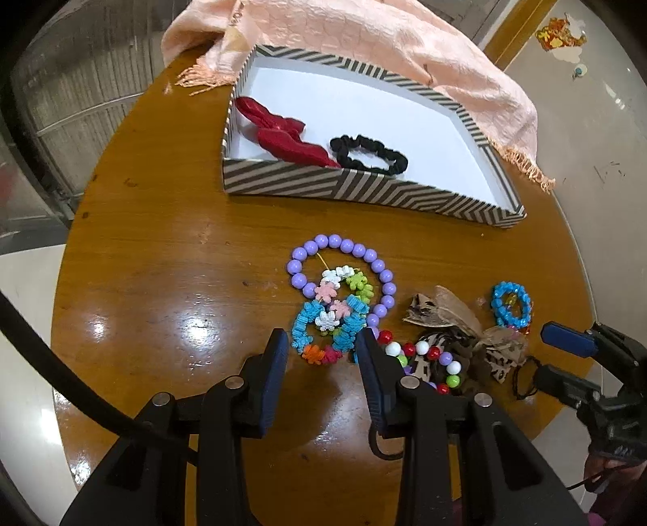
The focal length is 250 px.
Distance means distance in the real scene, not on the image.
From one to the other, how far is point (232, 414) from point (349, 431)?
98 millimetres

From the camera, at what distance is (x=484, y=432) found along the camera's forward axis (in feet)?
0.160

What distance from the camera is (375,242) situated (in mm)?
186

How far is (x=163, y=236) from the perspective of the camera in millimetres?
143

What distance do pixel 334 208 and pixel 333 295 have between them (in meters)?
0.076

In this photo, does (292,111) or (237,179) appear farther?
(292,111)

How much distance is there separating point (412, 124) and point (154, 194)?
30.7 centimetres

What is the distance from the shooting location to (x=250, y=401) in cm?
7.1

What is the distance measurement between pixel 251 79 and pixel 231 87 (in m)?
0.027

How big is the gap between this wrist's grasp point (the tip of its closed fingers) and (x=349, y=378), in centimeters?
3.9

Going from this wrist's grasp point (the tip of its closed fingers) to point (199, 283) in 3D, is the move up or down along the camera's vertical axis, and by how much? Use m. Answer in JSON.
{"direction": "up", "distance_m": 0.027}

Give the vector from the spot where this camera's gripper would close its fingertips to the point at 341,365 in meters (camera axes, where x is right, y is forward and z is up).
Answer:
(0.011, 0.016, -0.023)

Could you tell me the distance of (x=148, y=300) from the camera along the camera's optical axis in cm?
12.7

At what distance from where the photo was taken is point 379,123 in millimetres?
247

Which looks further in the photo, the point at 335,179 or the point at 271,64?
the point at 271,64

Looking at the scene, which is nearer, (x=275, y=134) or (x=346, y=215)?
(x=275, y=134)

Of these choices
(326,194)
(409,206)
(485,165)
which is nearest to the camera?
(326,194)

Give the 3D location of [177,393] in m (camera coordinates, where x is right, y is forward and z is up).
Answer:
(-0.085, 0.113, -0.071)

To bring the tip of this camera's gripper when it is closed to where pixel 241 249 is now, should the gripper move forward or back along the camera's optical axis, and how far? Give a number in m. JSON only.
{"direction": "forward", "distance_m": 0.025}

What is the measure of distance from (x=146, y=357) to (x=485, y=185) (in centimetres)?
40.3

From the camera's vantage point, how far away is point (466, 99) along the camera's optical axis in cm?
33.3

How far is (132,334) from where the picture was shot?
0.382 feet

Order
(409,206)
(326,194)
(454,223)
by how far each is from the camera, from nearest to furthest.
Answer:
1. (326,194)
2. (409,206)
3. (454,223)

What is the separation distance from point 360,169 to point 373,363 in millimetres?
152

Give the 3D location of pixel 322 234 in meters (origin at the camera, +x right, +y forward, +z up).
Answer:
(-0.001, 0.175, 0.027)

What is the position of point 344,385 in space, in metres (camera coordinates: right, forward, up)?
(0.013, 0.142, -0.070)

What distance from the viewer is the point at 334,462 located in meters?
0.122
